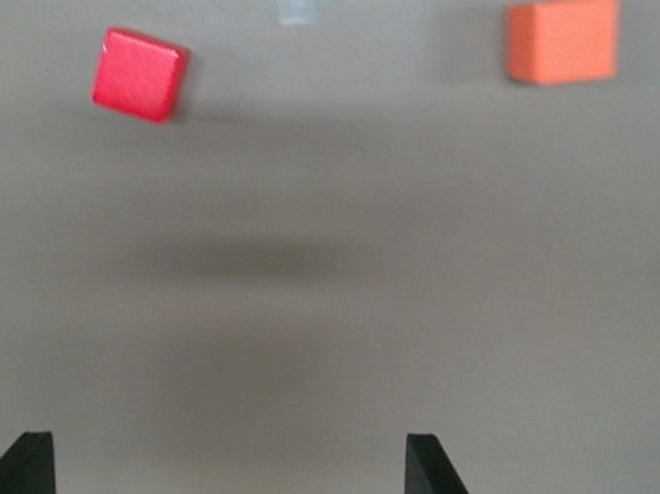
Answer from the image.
If I poke the right side of the orange-red cube at (560, 39), as seen in the image, does it move closer to the red block at (139, 68)?
Answer:
yes
For the orange-red cube at (560, 39) to stay on its side of the gripper but get farther away, must it move right or left in the camera's view?
Answer:
right
